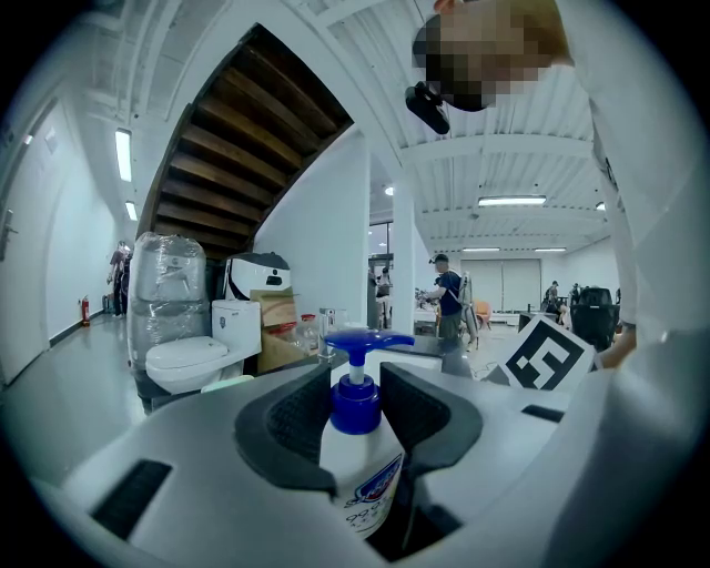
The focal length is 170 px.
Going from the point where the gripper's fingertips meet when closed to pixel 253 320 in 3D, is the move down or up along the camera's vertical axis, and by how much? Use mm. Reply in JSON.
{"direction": "down", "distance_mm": 173}

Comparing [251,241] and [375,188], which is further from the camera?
[375,188]

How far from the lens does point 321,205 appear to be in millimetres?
1556

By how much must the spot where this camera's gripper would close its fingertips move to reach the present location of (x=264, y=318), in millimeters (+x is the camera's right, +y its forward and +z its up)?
(-613, 911, -185)

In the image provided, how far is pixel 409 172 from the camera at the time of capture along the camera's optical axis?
2.05 m

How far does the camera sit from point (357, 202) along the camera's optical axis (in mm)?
1364

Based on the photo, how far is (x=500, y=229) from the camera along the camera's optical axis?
3.44 m

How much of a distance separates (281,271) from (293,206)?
0.85m

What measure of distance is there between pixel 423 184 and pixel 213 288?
3.31 m

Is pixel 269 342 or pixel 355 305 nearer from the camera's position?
pixel 269 342

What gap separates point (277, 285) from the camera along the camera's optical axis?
1.37 meters

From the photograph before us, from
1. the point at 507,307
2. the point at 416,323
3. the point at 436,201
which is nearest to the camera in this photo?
the point at 416,323

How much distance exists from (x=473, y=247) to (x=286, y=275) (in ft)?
15.77

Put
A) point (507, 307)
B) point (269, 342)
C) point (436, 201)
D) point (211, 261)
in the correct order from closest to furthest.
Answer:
point (269, 342), point (211, 261), point (436, 201), point (507, 307)

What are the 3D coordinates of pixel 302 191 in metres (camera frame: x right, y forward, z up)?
(-0.609, 1.721, 1.045)

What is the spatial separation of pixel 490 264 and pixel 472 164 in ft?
11.69

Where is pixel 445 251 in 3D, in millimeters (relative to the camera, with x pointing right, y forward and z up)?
(2624, 4541, 936)

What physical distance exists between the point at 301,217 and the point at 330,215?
396 mm

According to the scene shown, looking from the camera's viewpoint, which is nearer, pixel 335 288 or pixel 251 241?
pixel 335 288

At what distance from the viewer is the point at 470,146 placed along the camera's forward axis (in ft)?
4.47

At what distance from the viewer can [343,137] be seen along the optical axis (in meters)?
1.51

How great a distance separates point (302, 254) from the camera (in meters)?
1.62

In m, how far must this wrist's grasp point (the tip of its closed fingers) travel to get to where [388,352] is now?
0.61

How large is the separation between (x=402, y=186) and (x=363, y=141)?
855 mm

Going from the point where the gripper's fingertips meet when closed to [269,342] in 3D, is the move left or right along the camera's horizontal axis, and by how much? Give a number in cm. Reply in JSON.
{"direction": "left", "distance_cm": 56.0}

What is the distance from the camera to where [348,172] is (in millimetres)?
1435

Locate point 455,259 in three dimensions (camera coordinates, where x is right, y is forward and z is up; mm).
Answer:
(3067, 4712, 744)
